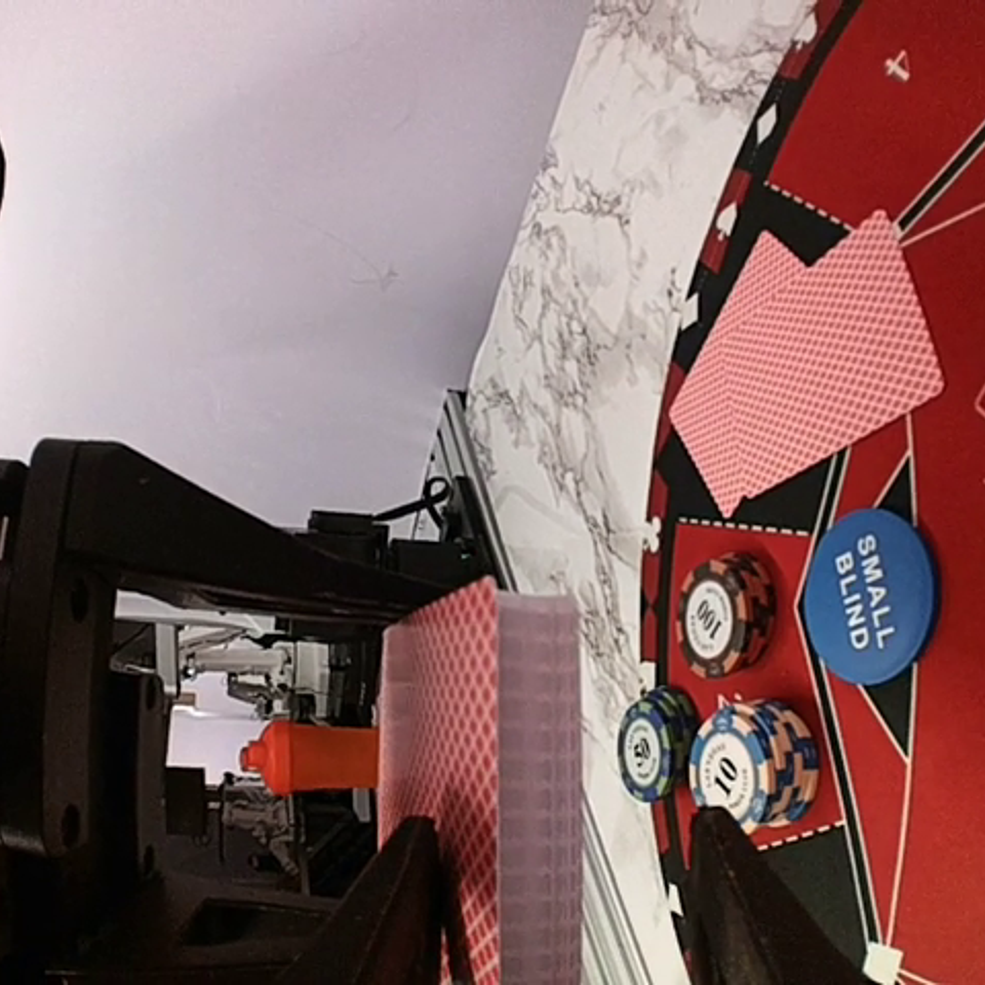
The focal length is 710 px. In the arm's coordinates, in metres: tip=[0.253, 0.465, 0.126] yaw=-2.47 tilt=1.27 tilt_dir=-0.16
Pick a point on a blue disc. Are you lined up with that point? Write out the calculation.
Blue disc: pixel (871, 585)
Going straight down, the gripper lands at: (567, 846)
Offset right in the picture ~ -0.031 m, after correcting for the viewing angle (in raw pixels, the point is right of the landing spot)
Offset up in the picture ~ 0.051 m
Picture right, in the arm's axes = (cos(yaw), sin(yaw)) = (cos(-2.47), sin(-2.47)) = (-0.783, -0.622)
Picture up, in the arm's axes = (-sin(yaw), cos(yaw)) = (0.622, -0.783)
Move = offset right * picture right + offset up * picture up = -0.031 * (-0.783, -0.622) + 0.051 * (0.622, -0.783) = (0.056, -0.021) m
Target = tip + move = (0.253, 0.465) + (0.056, -0.021) = (0.309, 0.444) m
Distance to move = sqrt(0.056**2 + (-0.021)**2) = 0.060 m
Lined up (within 0.02 m)? 0.060 >= 0.02, so no
